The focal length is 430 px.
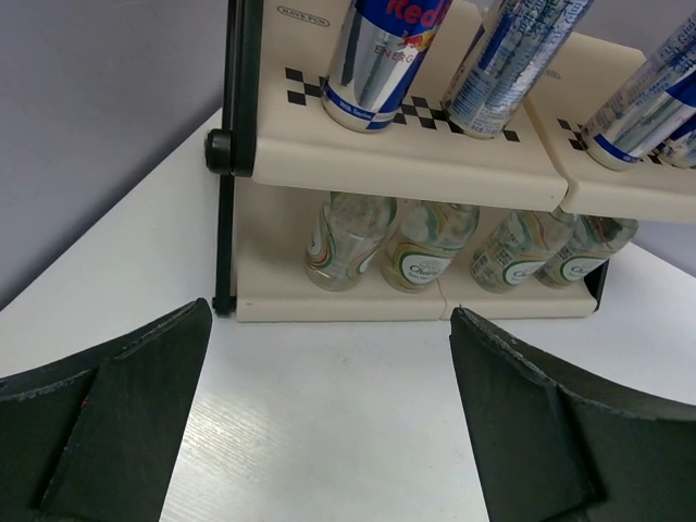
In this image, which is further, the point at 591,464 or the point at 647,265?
the point at 647,265

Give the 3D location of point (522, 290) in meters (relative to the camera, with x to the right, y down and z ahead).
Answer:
(0.218, 0.034, 0.525)

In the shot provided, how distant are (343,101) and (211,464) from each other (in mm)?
302

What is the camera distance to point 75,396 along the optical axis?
0.250ft

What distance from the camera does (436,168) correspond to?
0.910 ft

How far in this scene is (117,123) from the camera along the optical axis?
40.2 cm

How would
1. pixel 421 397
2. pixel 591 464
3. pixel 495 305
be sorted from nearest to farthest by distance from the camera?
pixel 591 464, pixel 421 397, pixel 495 305

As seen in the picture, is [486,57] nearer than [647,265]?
Yes

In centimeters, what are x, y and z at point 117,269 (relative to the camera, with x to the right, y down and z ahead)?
(-22.3, 0.5, 41.2)

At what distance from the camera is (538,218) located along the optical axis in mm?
423

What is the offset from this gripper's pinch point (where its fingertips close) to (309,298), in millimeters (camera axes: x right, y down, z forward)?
(-31, 17, 278)

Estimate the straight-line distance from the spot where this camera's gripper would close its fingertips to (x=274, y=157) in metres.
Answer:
0.128

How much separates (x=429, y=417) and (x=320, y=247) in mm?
204

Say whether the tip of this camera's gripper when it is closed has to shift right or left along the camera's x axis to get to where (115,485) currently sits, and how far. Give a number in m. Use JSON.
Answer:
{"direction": "left", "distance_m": 0.044}

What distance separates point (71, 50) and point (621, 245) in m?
0.556

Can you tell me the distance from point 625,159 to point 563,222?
0.313 feet

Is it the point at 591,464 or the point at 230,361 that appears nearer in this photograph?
the point at 591,464

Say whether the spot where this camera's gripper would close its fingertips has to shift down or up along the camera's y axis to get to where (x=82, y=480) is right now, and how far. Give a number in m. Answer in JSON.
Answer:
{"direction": "down", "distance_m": 0.023}

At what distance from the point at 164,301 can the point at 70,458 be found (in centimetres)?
35.7

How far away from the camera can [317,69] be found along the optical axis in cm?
30.0

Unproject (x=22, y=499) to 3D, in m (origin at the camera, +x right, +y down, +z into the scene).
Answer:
(-0.052, 0.038, 0.068)

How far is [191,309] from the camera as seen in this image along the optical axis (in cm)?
13.4

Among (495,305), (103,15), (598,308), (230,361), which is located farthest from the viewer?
(598,308)

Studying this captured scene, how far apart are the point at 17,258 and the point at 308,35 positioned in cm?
30.9

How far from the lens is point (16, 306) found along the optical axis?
0.368 m

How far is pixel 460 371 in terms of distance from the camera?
0.448ft

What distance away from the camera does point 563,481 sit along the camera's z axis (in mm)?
72
